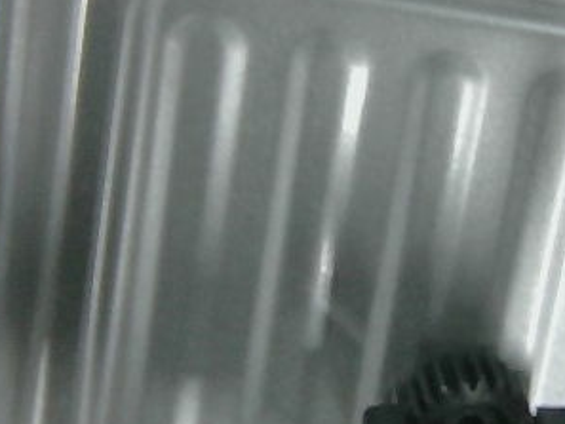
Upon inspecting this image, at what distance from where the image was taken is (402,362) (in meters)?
0.160

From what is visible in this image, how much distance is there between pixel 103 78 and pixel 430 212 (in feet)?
0.193

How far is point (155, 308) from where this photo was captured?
0.158m

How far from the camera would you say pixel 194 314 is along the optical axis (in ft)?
0.520

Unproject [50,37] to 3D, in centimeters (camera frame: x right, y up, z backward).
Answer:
(-3.6, 2.7, -14.1)

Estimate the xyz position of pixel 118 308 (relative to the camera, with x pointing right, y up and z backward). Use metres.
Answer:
(-0.027, -0.016, -0.158)

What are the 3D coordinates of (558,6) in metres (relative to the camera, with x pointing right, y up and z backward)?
(0.046, 0.035, -0.144)

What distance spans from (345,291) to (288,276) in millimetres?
10

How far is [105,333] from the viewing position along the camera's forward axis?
159 millimetres

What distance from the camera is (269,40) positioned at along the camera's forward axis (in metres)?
0.146

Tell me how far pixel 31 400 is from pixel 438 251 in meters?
0.074

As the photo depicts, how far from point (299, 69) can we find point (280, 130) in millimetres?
11

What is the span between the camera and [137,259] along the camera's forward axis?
15.6 centimetres

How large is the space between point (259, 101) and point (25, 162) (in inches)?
1.49

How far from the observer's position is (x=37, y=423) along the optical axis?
0.162 meters

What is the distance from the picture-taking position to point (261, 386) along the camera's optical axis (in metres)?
0.162

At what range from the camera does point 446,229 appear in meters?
0.154
